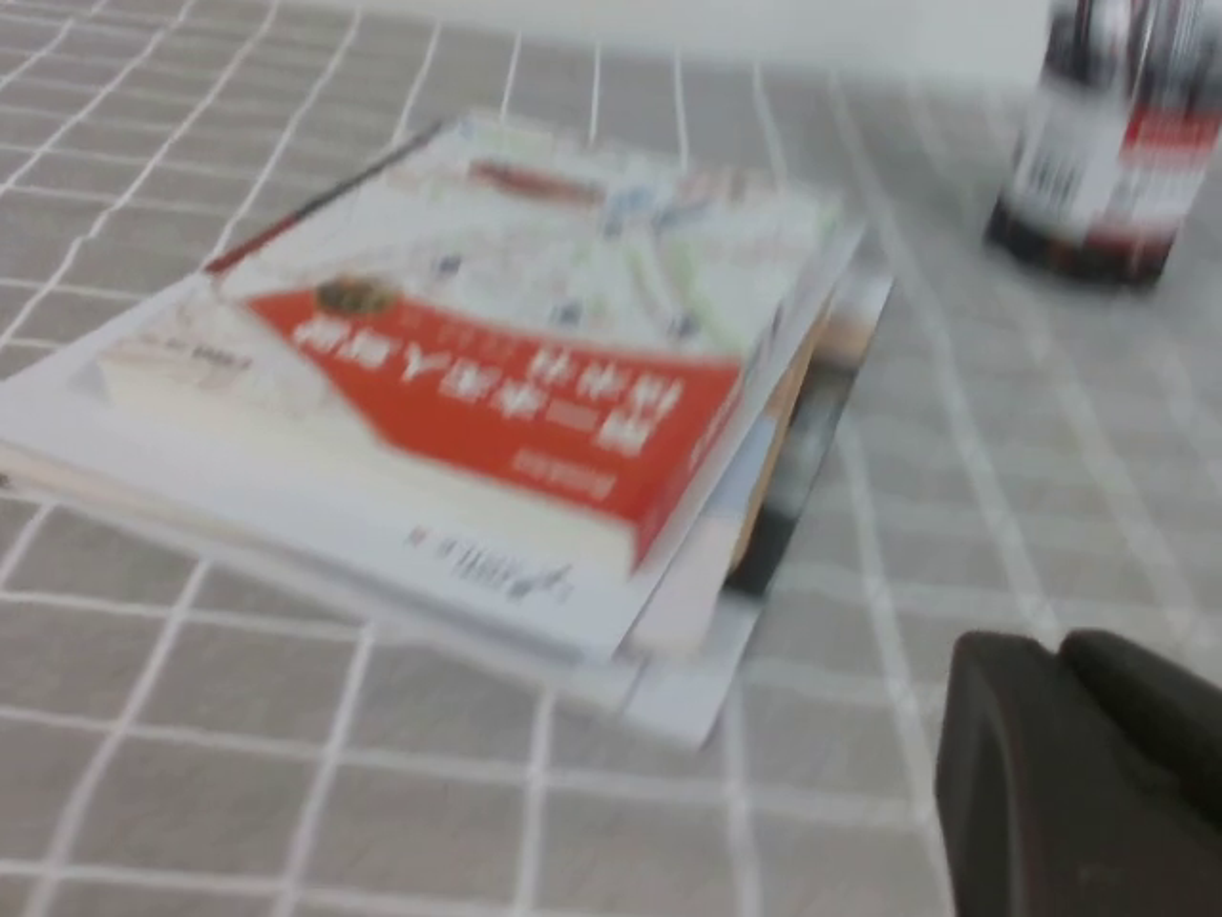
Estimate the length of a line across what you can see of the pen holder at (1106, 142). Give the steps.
Real size ≈ 7.7 cm
Opposite edges: (1030, 108), (1208, 160)
Size in the image = √((1208 - 1030)² + (160 - 108)²) = 185 px
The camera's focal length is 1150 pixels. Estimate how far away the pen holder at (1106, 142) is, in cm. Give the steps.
Distance from the camera = focal length × real size / size in the image = 1150 × 7.7 / 185 = 47.9 cm
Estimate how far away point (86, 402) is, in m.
0.362
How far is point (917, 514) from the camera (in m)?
0.383
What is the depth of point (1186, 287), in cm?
54.2
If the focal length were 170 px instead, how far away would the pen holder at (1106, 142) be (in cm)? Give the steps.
Distance from the camera = focal length × real size / size in the image = 170 × 7.7 / 185 = 7.1 cm
